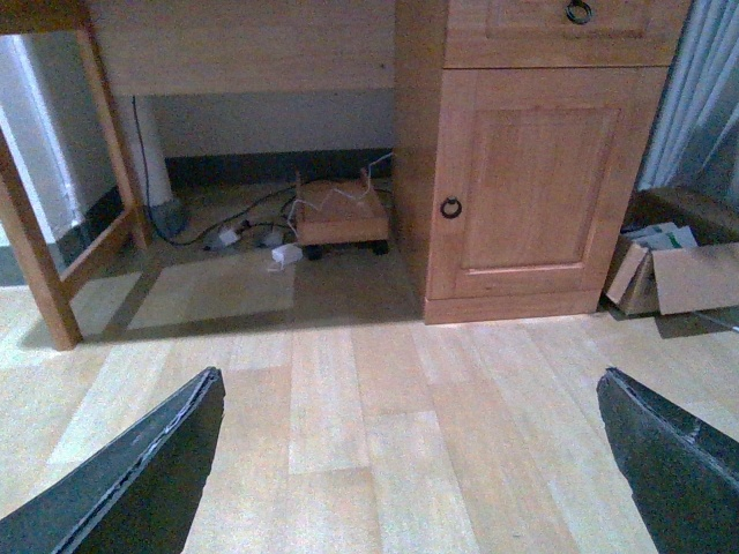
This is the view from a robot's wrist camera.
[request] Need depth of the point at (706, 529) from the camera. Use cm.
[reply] 7.3 centimetres
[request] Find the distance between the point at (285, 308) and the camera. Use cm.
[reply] 109.9 centimetres
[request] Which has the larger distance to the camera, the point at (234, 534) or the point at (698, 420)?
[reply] The point at (234, 534)
